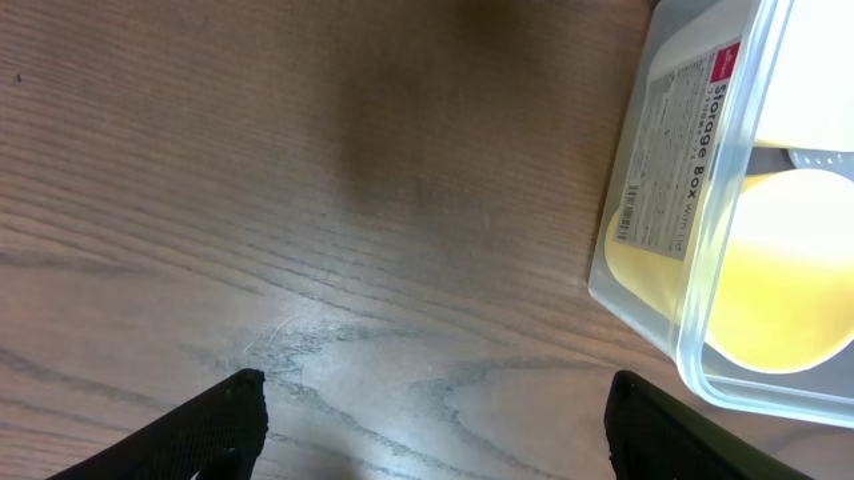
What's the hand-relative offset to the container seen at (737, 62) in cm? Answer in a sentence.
Go 10.0 cm right, 6.4 cm up and 8.6 cm forward.
